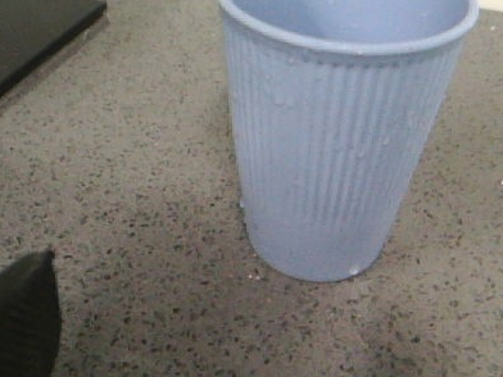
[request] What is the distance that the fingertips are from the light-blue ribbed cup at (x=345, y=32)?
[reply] 0.135 meters
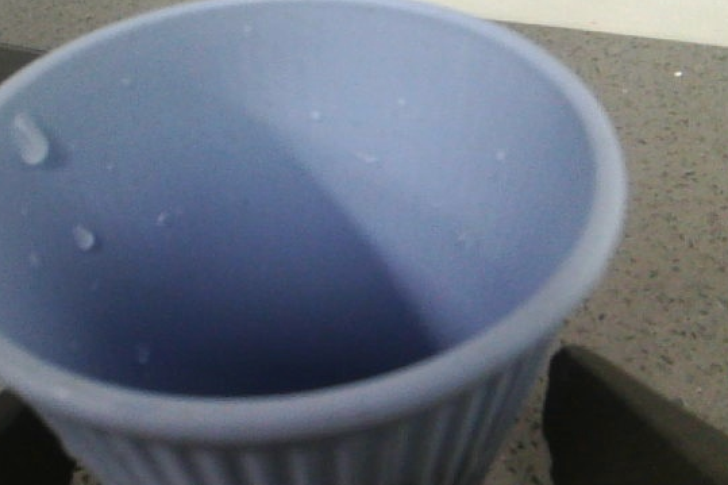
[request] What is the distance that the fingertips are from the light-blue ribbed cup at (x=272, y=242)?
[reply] 0.031 meters
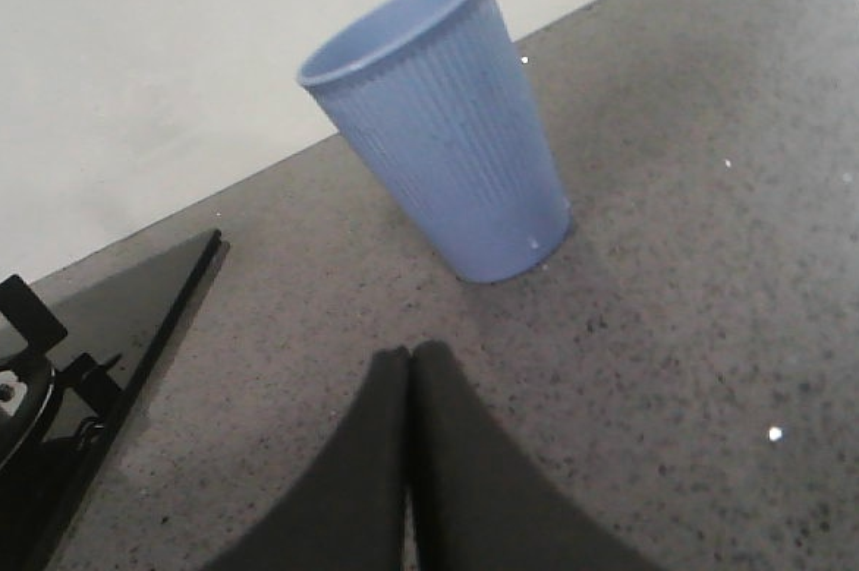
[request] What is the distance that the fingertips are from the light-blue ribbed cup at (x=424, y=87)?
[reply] 0.142 meters
